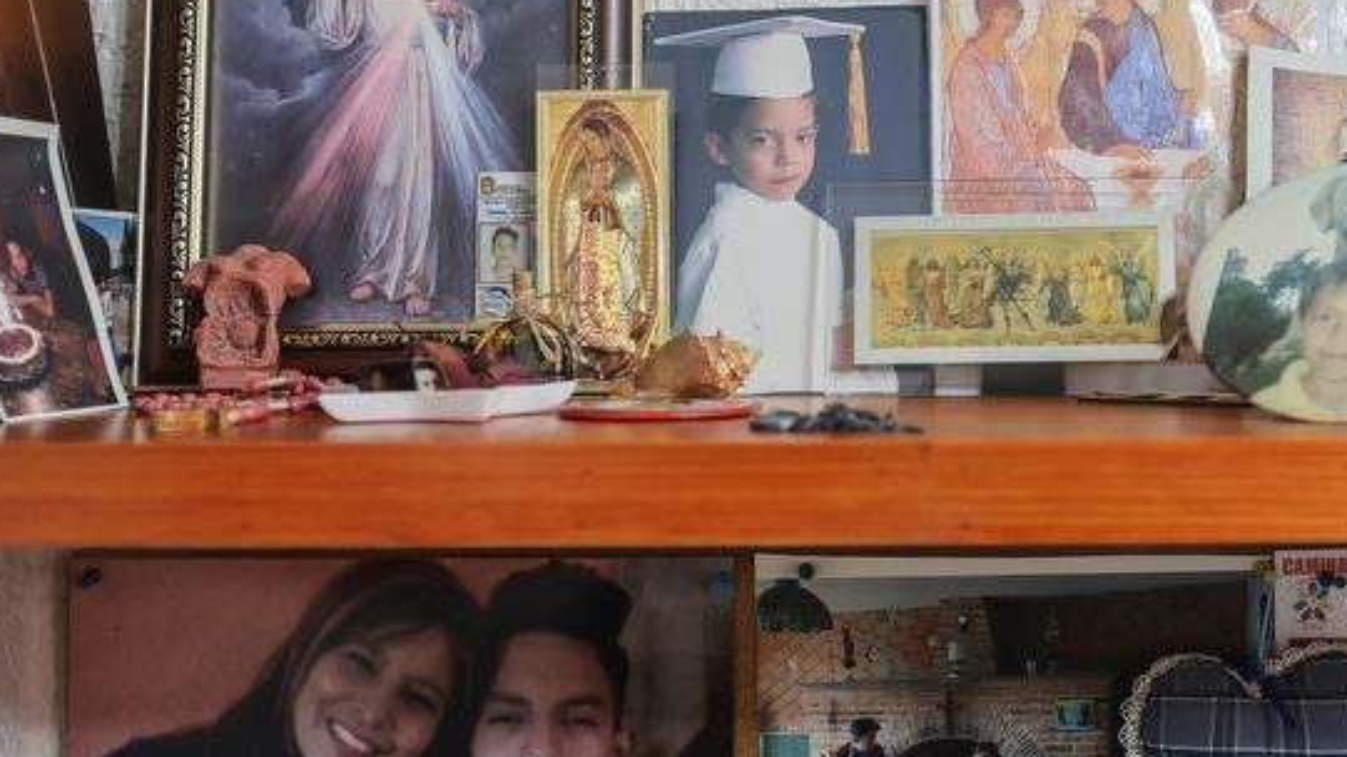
Prompt: distance camera the white dish
In inches, please.
Response: 33.3 inches

Prompt: Find the distance between the spot at (183, 280) and the white dish at (446, 404). In inches, please.
Response: 7.6 inches

Prompt: How far into the scene is the spot at (974, 282), counting from the camera? In inches, please.
Response: 36.9 inches

Prompt: How far into the scene is the spot at (285, 173), counting from the camera? In inches, please.
Response: 38.1 inches

